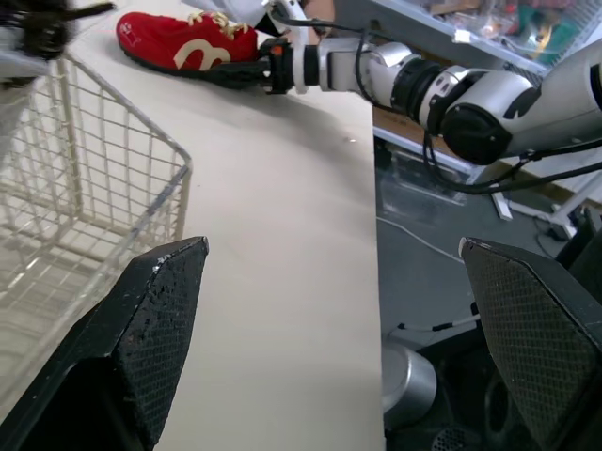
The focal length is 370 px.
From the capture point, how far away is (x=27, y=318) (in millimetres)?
217

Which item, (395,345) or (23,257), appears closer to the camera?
(23,257)

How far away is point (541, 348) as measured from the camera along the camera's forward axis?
6.9 centimetres

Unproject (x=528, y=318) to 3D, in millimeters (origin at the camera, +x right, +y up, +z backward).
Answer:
(44, -19, -73)

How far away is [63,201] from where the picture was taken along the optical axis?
27.1cm

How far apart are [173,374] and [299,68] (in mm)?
423

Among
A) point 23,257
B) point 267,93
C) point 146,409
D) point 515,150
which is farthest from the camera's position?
point 267,93

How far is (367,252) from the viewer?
346mm

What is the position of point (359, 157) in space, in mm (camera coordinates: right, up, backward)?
(68, 81, -460)

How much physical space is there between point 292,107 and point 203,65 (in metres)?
0.120

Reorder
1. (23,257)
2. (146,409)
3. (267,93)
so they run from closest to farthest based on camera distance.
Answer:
(146,409) < (23,257) < (267,93)

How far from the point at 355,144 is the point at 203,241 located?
1.325 ft

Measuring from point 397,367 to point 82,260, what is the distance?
0.316 m

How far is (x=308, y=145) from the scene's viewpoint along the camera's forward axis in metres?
0.439

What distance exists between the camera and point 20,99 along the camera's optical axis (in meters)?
0.141

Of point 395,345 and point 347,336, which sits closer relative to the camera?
point 347,336

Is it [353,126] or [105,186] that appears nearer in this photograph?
[105,186]

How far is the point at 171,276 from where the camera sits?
3.02 inches

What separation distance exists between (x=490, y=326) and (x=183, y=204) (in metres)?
0.163

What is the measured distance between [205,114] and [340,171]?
0.164 metres

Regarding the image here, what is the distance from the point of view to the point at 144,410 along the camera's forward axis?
0.064m

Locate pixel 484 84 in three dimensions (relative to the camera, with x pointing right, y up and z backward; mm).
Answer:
(171, 132, -351)

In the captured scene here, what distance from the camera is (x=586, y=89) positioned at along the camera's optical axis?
0.279 meters
